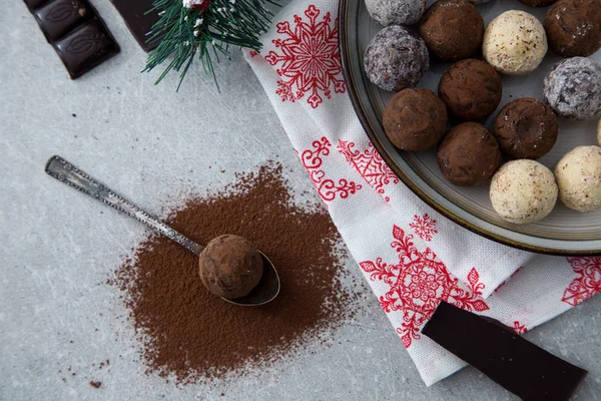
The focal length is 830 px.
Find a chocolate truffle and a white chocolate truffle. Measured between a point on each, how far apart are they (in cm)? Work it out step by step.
Chocolate truffle: at (523, 191), depth ≈ 38.7 cm
White chocolate truffle: at (515, 43), depth ≈ 39.4 cm
Gap in the image plane ≈ 7.0 cm
Depth gap = 39.4 - 38.7 = 0.7 cm
Distance = √(gap in the image plane² + depth gap²) = √(7.0² + 0.7²) = 7.0 cm
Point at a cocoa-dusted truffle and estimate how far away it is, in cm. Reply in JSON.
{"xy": [415, 119], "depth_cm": 38.8}
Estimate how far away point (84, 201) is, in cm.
44.9
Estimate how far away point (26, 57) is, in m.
0.454
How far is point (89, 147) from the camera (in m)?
0.451
